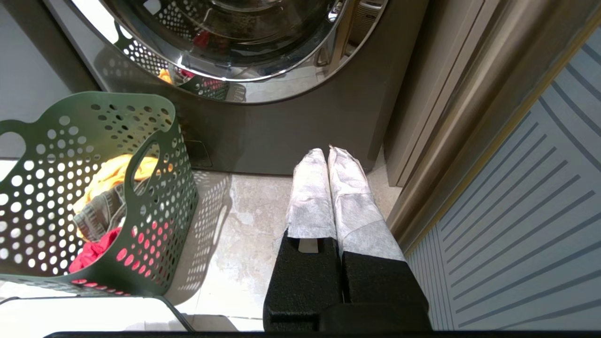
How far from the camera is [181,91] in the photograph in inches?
25.24

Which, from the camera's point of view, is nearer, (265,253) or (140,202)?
(140,202)

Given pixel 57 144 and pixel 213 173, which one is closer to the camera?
pixel 57 144

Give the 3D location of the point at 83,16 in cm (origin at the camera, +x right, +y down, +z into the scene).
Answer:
(-38.1, -26.2, 52.5)

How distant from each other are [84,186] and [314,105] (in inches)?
22.69

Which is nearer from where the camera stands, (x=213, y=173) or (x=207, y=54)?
(x=207, y=54)

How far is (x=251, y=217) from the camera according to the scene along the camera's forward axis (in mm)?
829

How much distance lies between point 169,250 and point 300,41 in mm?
528

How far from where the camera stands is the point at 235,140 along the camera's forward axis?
76.9 centimetres

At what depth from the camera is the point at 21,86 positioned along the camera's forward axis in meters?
0.694

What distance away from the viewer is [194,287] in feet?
2.353

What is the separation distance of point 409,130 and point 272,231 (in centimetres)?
43.2

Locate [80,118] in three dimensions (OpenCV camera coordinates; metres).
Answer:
(-0.500, -0.107, 0.678)

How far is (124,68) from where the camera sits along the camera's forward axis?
619 mm

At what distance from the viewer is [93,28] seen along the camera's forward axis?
543 mm

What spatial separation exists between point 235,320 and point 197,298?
0.107 metres

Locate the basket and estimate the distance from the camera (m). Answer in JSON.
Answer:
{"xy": [93, 141], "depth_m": 0.722}

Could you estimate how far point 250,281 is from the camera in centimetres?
72.8
